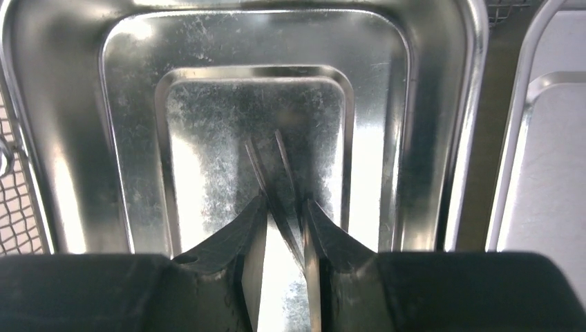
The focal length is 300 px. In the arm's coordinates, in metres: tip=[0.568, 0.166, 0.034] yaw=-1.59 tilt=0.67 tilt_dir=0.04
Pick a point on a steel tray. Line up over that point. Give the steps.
Steel tray: pixel (430, 104)
Going straight down, the gripper lands at: (283, 204)
Offset right in the picture ≈ 0.064 m
Offset up in the picture ≈ 0.049 m
Picture right, in the arm's axes = (cos(yaw), sin(yaw)) = (cos(-1.59), sin(-1.59)) = (-0.019, -1.000)
Picture up, in the arm's axes = (-sin(yaw), cos(yaw)) = (1.000, -0.019)
Move = offset right × picture right + offset up × picture up = 0.064 × (-0.019, -1.000) + 0.049 × (1.000, -0.019) = (0.048, -0.065) m
Goal = tip + move = (0.568, 0.166) + (0.048, -0.065) = (0.616, 0.101) m
Distance to move = √(0.048² + (-0.065)²) = 0.081 m
Already lined up (within 0.02 m)? 0.081 ≥ 0.02, so no
